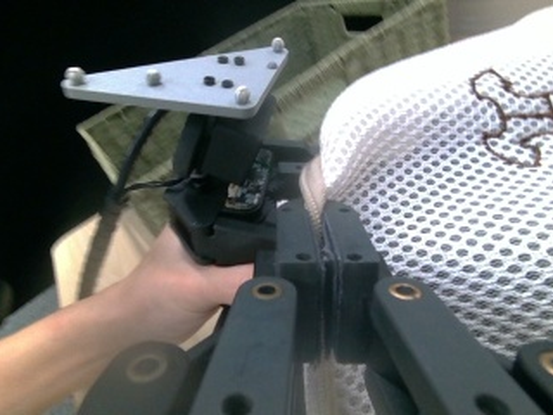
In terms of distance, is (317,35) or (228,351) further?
(317,35)

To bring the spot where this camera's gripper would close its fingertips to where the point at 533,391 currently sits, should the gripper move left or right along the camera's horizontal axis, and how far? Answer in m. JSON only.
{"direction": "right", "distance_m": 0.026}

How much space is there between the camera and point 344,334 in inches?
3.17

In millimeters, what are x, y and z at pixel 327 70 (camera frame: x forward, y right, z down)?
(340, 46, -125)

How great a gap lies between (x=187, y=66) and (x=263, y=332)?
0.413 feet

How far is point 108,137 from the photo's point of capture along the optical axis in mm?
494

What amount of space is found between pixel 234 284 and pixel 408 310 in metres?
0.127

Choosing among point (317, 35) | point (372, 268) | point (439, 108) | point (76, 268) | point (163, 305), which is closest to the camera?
point (372, 268)

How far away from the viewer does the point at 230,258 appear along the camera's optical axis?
18.1 centimetres

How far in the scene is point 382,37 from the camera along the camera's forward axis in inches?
14.18

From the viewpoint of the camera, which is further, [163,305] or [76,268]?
[76,268]

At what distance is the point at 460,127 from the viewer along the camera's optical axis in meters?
0.162

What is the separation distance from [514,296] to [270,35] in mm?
541

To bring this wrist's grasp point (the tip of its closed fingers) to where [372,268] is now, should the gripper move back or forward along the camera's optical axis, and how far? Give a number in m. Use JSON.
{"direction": "back", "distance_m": 0.035}

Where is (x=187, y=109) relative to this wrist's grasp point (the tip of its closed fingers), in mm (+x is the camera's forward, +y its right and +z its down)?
(26, -42, -42)

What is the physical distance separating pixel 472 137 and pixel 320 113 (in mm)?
205

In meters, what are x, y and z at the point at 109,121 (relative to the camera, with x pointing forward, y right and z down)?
(0.490, -0.217, -0.112)

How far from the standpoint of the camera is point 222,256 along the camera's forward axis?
180 millimetres

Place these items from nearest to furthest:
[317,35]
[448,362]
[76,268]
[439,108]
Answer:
[448,362]
[439,108]
[76,268]
[317,35]

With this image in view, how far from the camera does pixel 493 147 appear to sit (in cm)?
15.7

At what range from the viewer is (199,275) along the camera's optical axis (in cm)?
18.8

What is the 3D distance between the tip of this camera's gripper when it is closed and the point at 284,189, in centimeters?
9.1

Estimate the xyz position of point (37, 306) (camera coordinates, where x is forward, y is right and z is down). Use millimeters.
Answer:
(1341, -855, 356)

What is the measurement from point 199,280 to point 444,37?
37.5cm

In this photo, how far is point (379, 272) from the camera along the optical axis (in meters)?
0.078

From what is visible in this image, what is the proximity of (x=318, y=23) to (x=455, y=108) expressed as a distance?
1.485 ft
